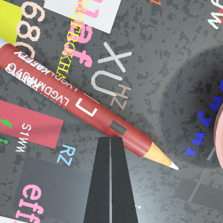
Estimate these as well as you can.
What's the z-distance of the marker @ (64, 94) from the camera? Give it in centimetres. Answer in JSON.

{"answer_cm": 10.4}

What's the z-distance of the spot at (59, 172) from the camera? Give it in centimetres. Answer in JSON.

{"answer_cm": 13.2}

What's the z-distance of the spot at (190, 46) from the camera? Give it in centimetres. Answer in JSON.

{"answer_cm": 11.6}

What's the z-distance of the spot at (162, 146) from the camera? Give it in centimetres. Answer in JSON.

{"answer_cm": 13.2}

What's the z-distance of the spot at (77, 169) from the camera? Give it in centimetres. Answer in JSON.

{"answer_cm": 13.2}

